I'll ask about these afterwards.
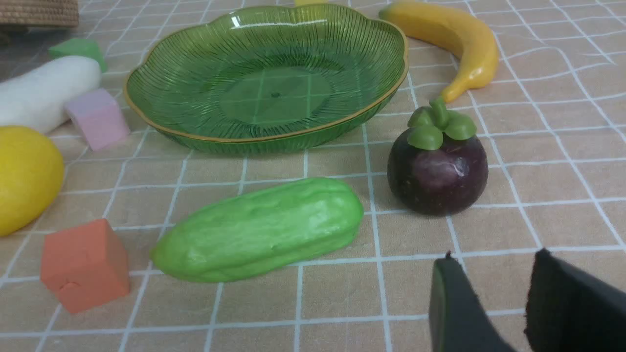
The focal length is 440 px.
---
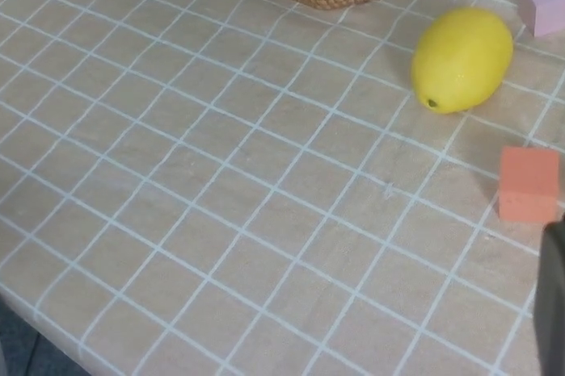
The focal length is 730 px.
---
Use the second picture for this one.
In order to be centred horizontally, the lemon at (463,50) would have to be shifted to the left.
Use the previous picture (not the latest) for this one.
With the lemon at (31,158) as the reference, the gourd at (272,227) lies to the right in the picture.
